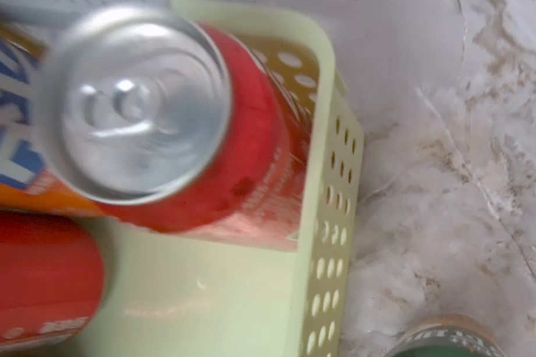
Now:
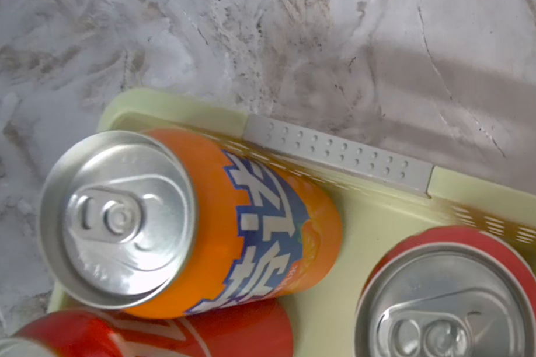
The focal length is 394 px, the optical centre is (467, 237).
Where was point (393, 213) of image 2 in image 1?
hidden
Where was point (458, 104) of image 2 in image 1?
[263, 6]
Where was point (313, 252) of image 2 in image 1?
hidden
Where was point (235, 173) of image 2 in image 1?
out of view
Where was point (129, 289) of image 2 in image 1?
out of view
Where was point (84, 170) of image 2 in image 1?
out of view
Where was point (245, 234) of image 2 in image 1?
out of view
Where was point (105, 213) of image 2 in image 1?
out of view
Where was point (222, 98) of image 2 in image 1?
hidden
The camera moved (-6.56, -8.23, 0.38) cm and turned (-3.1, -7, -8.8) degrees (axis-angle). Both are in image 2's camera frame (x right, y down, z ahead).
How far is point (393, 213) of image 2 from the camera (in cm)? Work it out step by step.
Same point in image 1: hidden, so can't triangulate
Depth by eye ≈ 23.4 cm
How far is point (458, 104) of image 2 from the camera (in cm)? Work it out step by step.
Same point in image 1: (263, 6)
Lens distortion: small, but non-square pixels can throw off triangulation
Depth by eye ≈ 23.5 cm
